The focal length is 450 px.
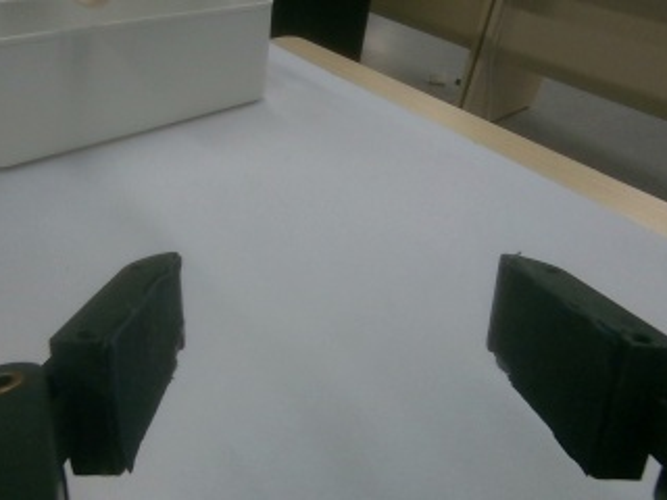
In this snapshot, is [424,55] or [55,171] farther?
[424,55]

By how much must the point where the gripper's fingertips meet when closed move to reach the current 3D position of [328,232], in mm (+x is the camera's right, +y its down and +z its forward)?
(-3, -19, 200)

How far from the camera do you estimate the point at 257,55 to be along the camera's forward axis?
0.410 meters

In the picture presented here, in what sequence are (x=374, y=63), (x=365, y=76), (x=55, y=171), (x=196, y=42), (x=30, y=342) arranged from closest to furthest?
(x=30, y=342)
(x=55, y=171)
(x=196, y=42)
(x=365, y=76)
(x=374, y=63)

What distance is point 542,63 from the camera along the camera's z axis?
62.73 inches

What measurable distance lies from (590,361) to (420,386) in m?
0.165

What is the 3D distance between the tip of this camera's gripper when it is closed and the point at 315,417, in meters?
0.123

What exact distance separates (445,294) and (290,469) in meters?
0.140

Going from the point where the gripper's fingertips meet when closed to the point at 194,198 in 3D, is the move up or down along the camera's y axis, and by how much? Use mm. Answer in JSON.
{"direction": "up", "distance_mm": 44}

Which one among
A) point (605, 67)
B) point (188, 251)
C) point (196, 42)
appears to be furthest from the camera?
point (605, 67)

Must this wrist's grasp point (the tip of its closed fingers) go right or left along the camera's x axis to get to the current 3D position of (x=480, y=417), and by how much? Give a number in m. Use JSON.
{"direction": "right", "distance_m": 0.071}

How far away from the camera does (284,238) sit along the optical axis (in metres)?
0.303

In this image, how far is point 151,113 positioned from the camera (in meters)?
0.373

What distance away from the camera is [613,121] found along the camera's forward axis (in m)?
2.180

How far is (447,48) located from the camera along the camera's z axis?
2.671 metres

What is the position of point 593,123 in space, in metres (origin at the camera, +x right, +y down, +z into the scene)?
(1.165, -0.570, 2.138)

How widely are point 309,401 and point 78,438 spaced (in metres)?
0.163

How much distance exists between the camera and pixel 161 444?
0.193 metres

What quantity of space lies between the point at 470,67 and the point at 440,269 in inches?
65.84

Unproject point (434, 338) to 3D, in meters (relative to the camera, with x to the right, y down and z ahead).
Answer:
(0.055, 0.049, 0.255)

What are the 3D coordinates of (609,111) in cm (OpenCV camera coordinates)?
(130.4, -65.8, 225.2)

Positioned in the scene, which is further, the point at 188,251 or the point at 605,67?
the point at 605,67

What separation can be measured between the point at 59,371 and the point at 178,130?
0.370 m

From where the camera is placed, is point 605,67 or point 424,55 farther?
point 424,55

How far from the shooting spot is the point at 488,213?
1.146 feet

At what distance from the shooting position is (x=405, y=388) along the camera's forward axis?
0.230 metres

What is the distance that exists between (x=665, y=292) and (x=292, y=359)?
0.793 feet
